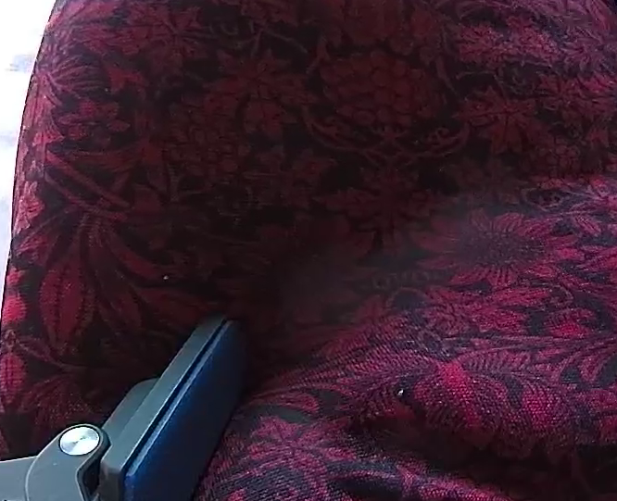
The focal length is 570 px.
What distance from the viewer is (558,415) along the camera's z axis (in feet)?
0.314

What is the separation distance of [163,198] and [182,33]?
3.8cm

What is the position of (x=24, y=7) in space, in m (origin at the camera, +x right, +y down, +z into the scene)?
(-0.139, -0.103, 0.227)

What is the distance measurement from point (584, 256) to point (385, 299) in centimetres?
4.6

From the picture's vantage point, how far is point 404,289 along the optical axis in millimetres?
129

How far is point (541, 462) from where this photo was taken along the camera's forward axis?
0.312ft

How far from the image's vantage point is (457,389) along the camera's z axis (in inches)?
3.90

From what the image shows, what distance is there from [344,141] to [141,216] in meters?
0.050

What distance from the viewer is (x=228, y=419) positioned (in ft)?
0.352

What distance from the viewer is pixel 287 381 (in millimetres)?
113

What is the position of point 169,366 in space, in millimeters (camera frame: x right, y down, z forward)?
(-26, 22, 103)

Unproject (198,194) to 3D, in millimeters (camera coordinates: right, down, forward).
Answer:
(-24, -12, 125)

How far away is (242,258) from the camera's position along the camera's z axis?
12.9 cm

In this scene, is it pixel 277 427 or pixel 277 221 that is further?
pixel 277 221

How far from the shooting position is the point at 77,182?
117mm

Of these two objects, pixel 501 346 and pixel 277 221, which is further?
pixel 277 221

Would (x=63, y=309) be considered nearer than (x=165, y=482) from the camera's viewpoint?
No

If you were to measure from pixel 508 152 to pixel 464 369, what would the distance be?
0.058 meters

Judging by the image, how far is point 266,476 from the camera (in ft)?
0.309

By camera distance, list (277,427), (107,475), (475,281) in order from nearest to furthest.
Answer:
(107,475) → (277,427) → (475,281)

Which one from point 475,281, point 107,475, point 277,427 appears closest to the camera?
point 107,475

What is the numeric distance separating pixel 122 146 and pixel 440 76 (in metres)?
0.078
